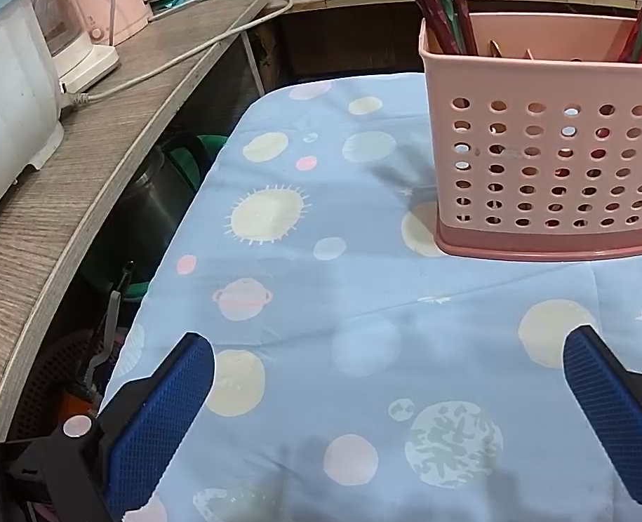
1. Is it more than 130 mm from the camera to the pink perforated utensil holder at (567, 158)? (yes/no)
yes
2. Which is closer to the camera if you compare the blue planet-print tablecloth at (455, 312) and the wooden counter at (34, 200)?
the blue planet-print tablecloth
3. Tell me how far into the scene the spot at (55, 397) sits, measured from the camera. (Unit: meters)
0.505 m
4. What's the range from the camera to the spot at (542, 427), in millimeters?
200 mm
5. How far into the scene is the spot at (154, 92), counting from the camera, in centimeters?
40.4 cm
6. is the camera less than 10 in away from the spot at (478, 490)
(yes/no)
yes
